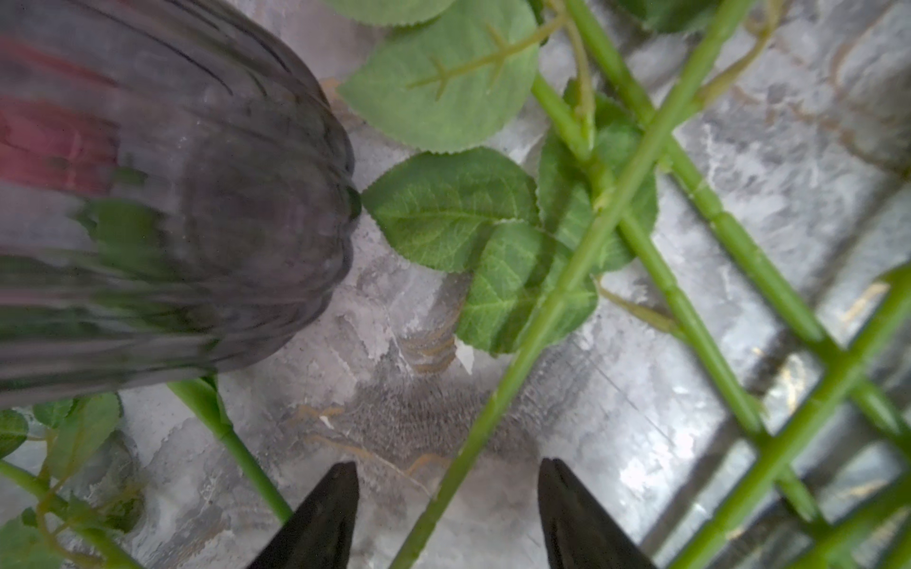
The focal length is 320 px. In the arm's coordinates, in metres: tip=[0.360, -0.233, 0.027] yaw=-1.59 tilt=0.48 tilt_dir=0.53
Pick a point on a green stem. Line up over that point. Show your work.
Green stem: pixel (751, 484)
Spot straight below the gripper: (459, 445)
Gap right in the picture ≈ 0.080 m
Gap up in the picture ≈ 0.003 m
Picture right, in the arm's axes = (cos(yaw), sin(yaw)) = (cos(-1.59), sin(-1.59)) = (-0.019, -1.000)
Picture up, in the arm's axes = (-sin(yaw), cos(yaw)) = (1.000, -0.019)
Move = gap right × picture right + gap up × picture up = 0.080 × (-0.019, -1.000) + 0.003 × (1.000, -0.019) = (0.001, -0.080) m
New position = tip + move = (0.360, -0.233) + (0.001, -0.080) = (0.361, -0.313) m
Distance to move = √(0.001² + (-0.080)²) = 0.080 m
Lined up to begin with (within 0.02 m)? 0.080 ≥ 0.02, so no
